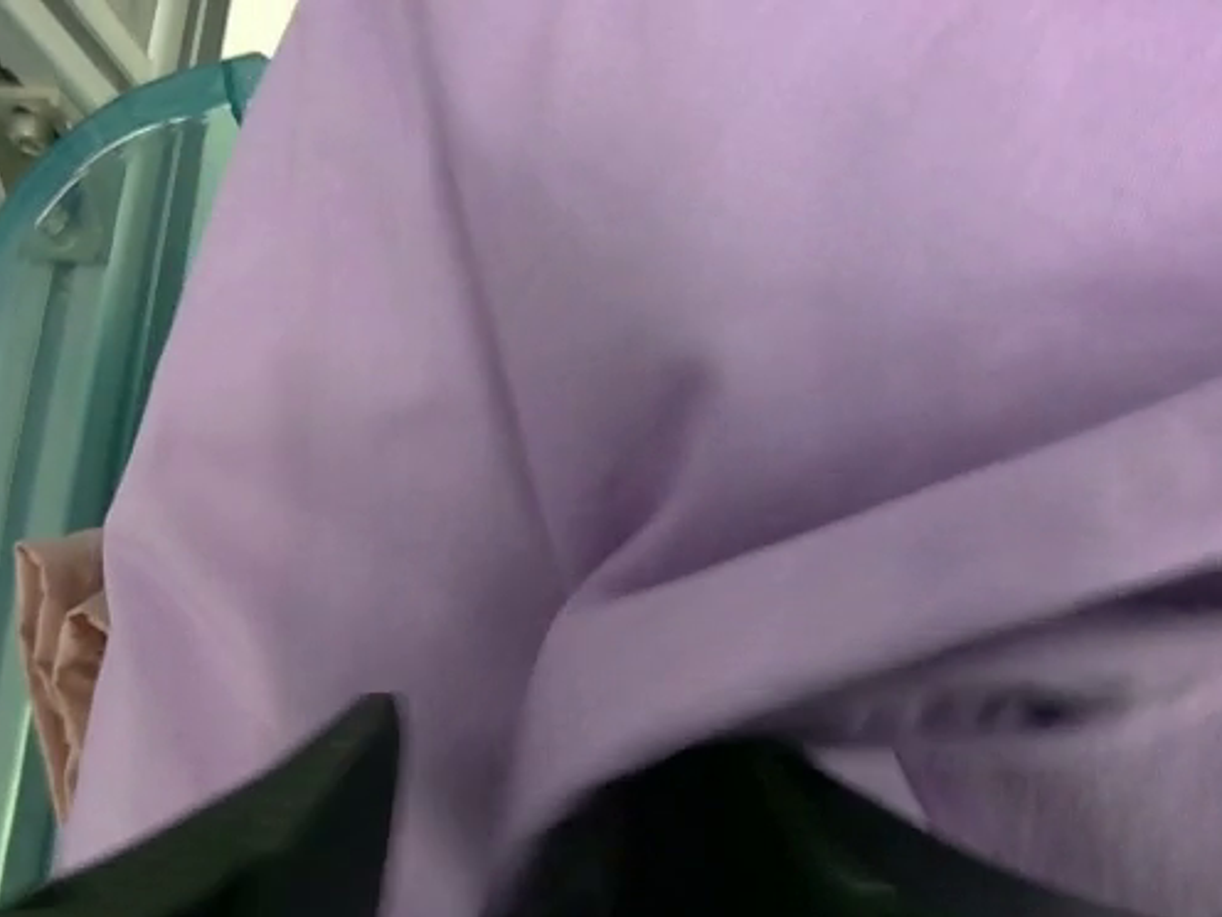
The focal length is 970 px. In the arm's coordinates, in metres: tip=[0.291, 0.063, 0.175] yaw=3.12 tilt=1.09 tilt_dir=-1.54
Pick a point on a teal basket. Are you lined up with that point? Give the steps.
Teal basket: at (75, 282)
Where the gripper would land if it went straight down: (545, 717)
Gap right in the image ≈ -0.148 m
Gap up in the image ≈ 0.135 m
Image right, in the arm's axes = (cos(yaw), sin(yaw)) = (cos(3.12), sin(3.12)) = (-1.000, 0.022)
Image up, in the arm's axes = (-sin(yaw), cos(yaw)) = (-0.022, -1.000)
Move = gap right × image right + gap up × image up = -0.148 × (-1.000, 0.022) + 0.135 × (-0.022, -1.000) = (0.145, -0.138) m
New position = tip + move = (0.291, 0.063) + (0.145, -0.138) = (0.436, -0.075) m
Distance to move = √(0.145² + (-0.138)²) = 0.200 m
Lined up (within 0.02 m)? 0.200 ≥ 0.02, so no
